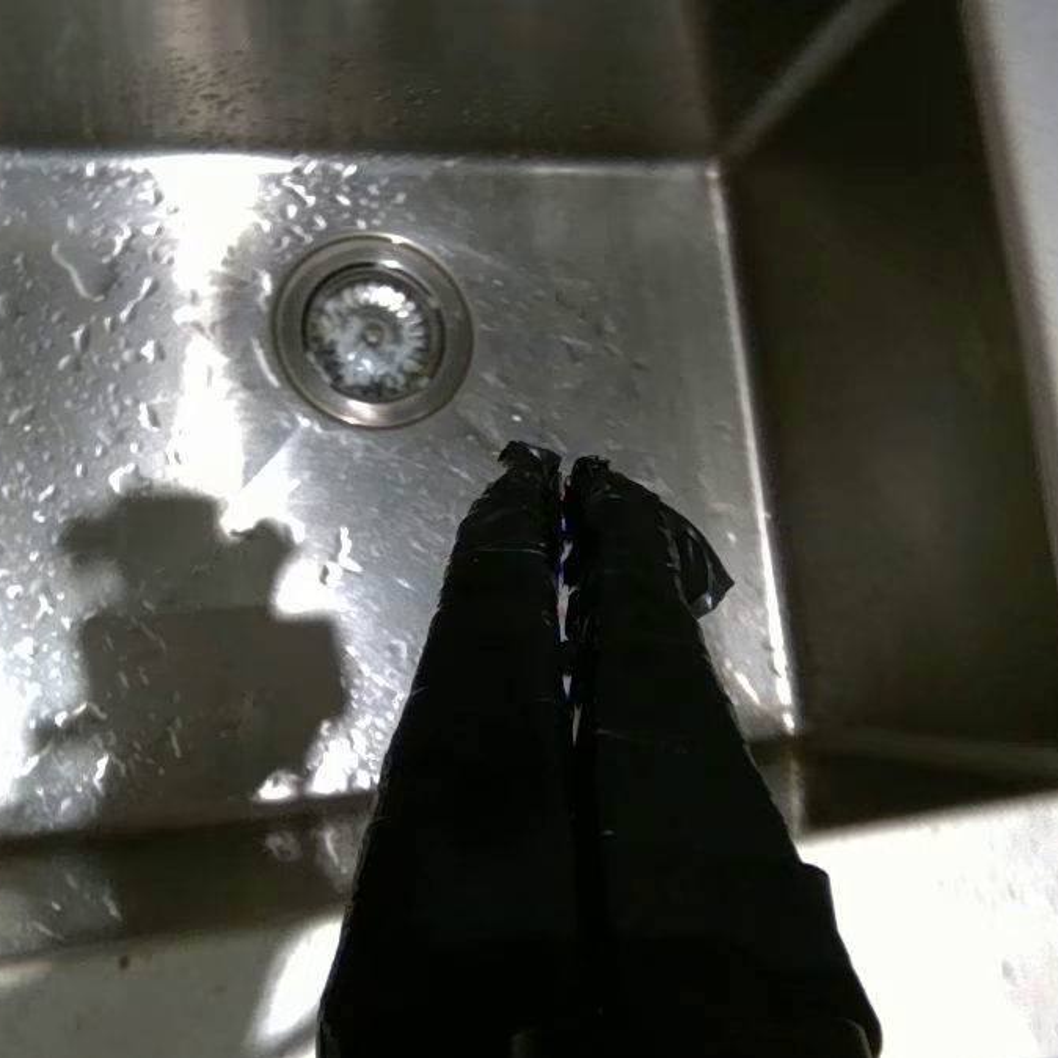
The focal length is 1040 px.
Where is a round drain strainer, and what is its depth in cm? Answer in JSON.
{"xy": [372, 339], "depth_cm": 58.2}
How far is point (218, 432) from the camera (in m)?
0.559
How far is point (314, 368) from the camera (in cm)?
57.3
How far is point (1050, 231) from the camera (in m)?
0.440
